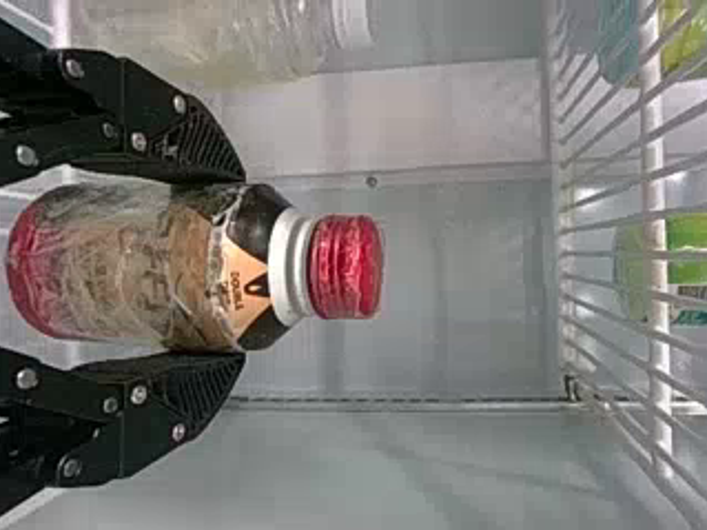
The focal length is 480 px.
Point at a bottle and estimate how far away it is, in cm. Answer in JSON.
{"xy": [154, 265], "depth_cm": 16.6}
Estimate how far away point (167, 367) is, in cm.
14.3
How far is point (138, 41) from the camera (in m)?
0.24
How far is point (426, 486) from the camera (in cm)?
24.7
